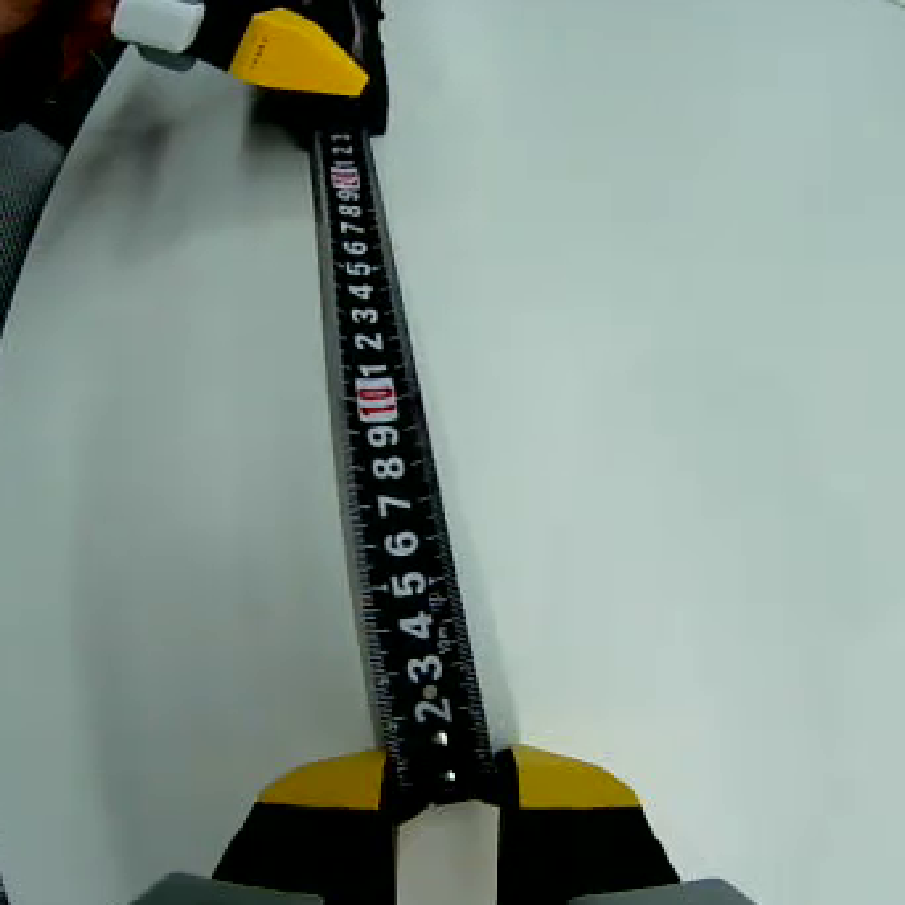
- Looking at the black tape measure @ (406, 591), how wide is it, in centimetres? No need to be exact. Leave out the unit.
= 2
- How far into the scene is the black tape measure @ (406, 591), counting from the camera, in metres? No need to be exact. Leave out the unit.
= 0.12
